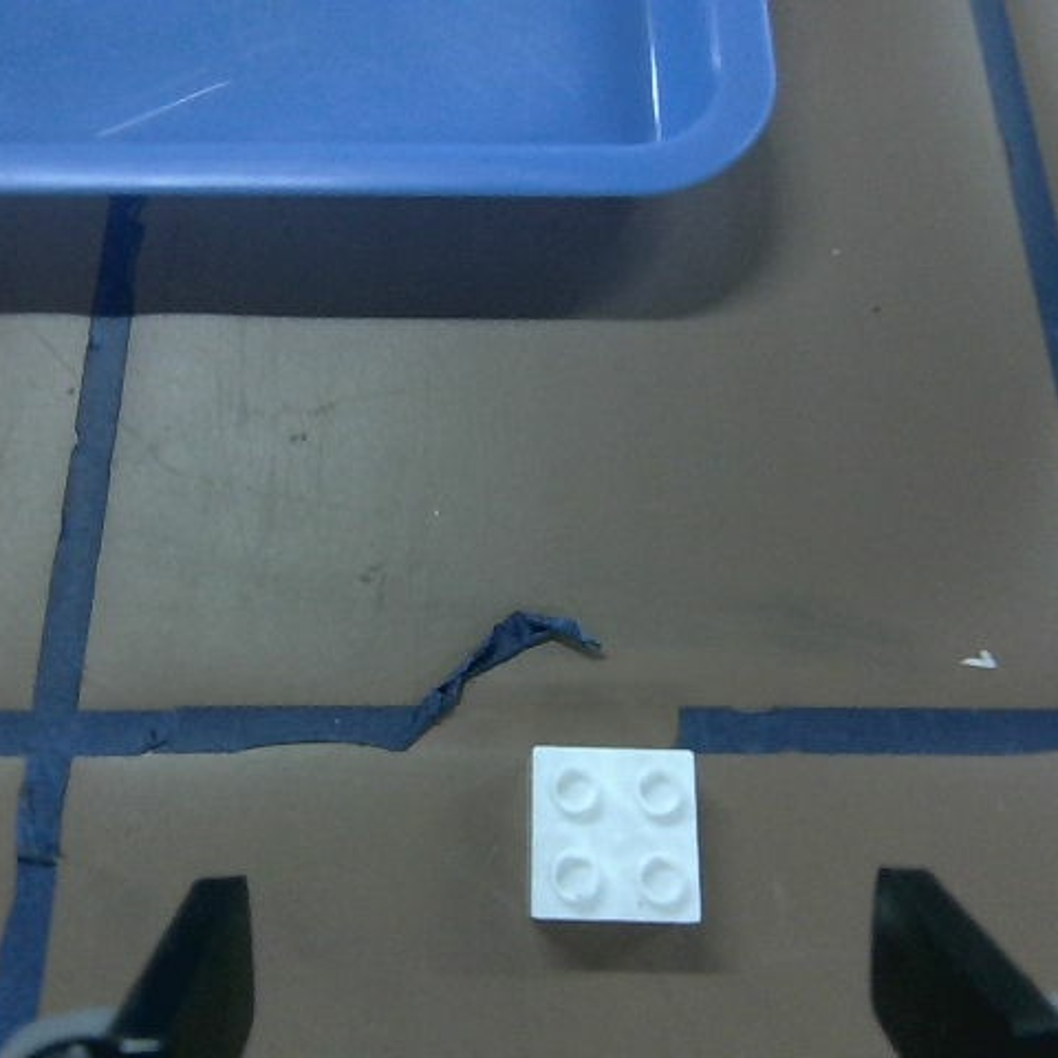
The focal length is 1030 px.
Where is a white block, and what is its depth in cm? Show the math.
Pixel: (611, 810)
Edges: (616, 750), (616, 920)
Size in the image = 920 - 750 = 170 px
Real size ≈ 3.1 cm
Distance from the camera = focal length · real size / size in the image = 1030 · 3.1 / 170 = 18.8 cm
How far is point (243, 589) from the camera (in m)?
0.234
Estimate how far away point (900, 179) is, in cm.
27.1
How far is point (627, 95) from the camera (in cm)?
28.1
